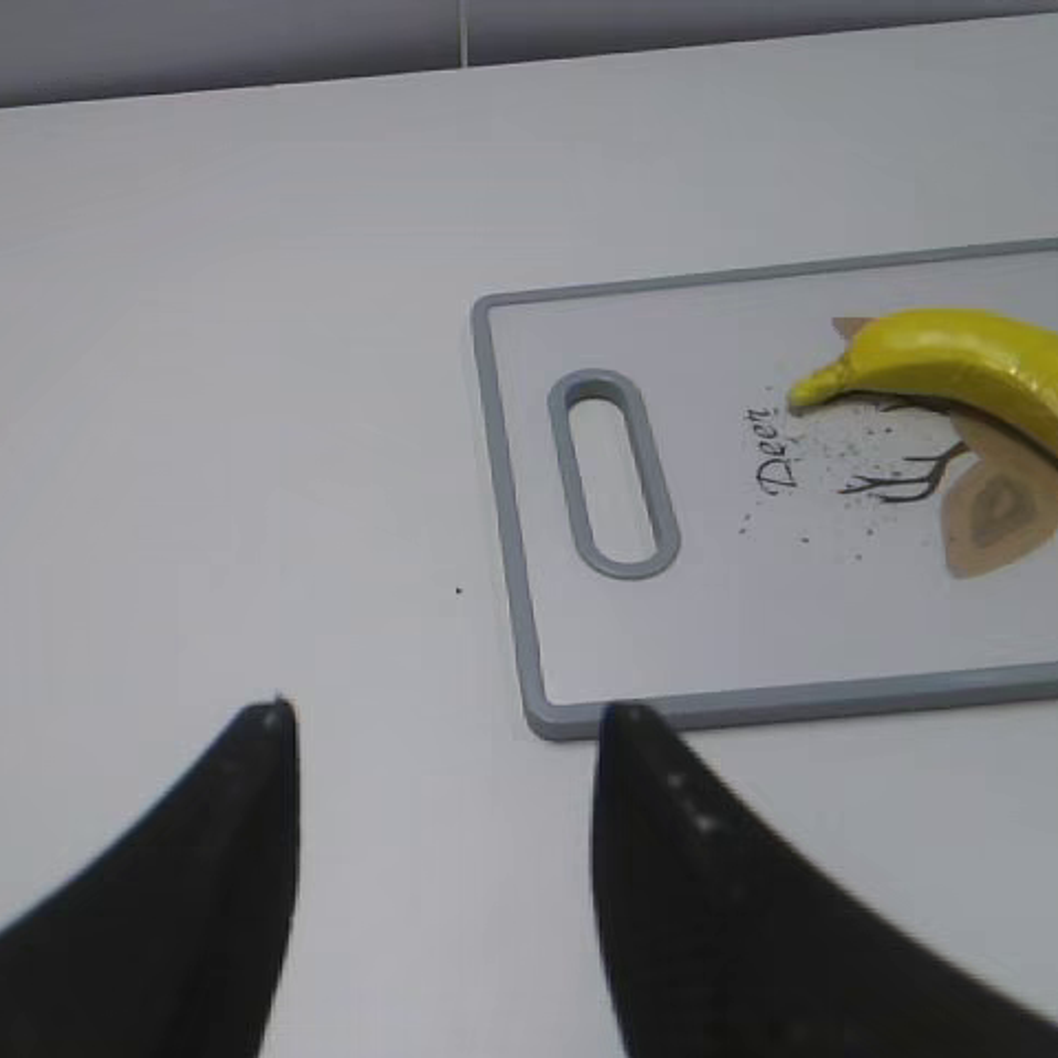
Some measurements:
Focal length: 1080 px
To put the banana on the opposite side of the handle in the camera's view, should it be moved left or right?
left

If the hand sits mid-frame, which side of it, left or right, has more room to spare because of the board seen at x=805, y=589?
left

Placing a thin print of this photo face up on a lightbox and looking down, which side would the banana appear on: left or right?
right

